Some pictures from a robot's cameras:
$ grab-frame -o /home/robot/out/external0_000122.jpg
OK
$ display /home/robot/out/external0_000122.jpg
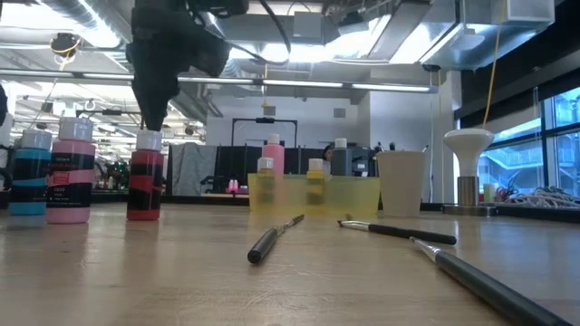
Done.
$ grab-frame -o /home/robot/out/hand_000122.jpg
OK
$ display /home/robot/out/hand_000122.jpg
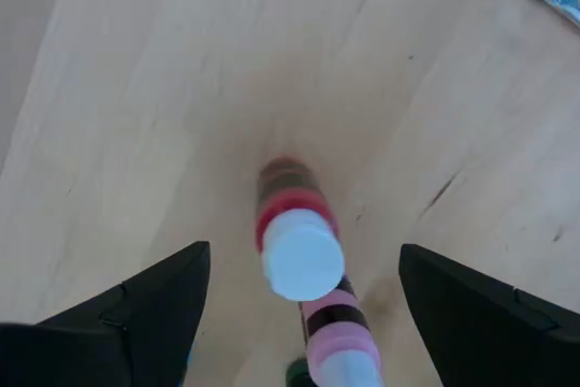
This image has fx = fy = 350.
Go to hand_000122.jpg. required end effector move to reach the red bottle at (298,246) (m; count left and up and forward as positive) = +0.002, +0.001, +0.005
